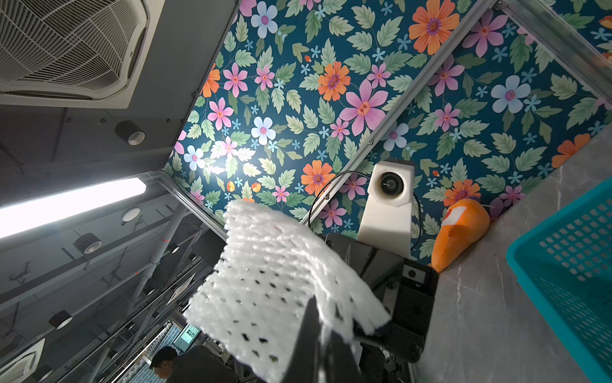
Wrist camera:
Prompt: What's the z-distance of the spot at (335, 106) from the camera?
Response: 25.7 inches

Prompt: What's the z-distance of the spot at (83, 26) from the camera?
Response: 43.6 inches

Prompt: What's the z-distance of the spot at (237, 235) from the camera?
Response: 4.7 inches

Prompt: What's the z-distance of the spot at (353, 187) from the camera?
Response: 28.1 inches

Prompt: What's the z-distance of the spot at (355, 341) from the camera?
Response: 5.9 inches

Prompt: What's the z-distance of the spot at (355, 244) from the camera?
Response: 7.7 inches

